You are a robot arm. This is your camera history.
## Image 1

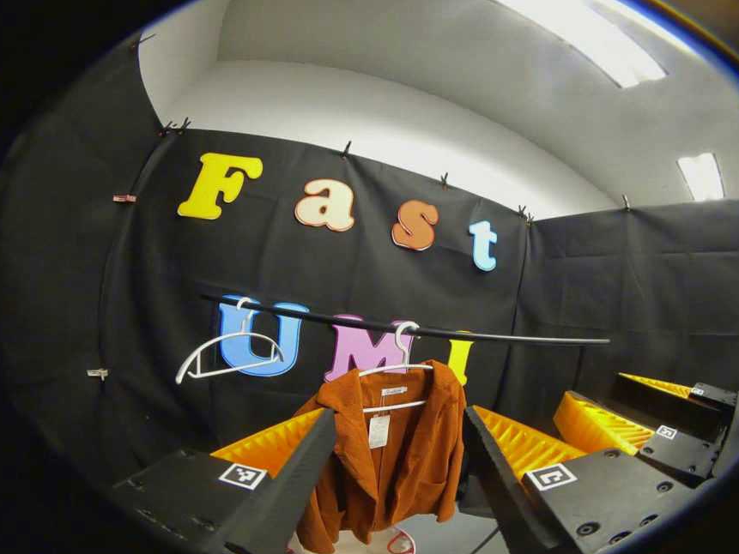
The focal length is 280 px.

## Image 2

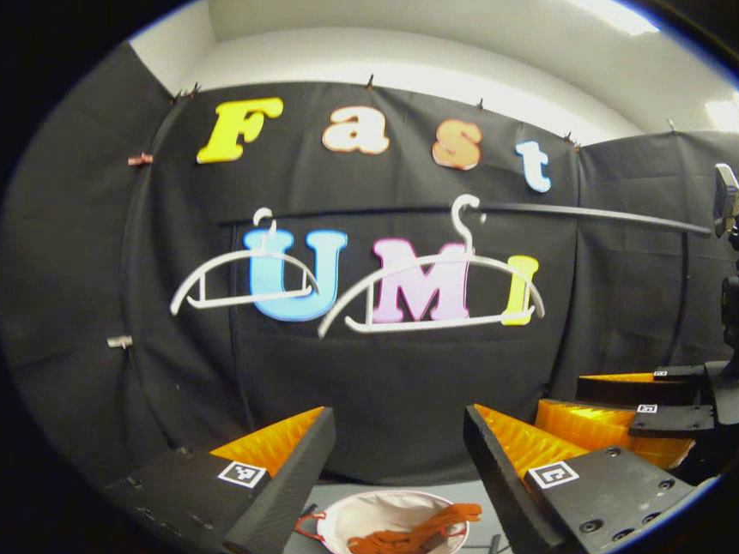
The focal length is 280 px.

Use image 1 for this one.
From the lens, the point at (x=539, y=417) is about 0.914 metres away.
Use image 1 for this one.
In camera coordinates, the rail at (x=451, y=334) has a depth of 0.467 metres.
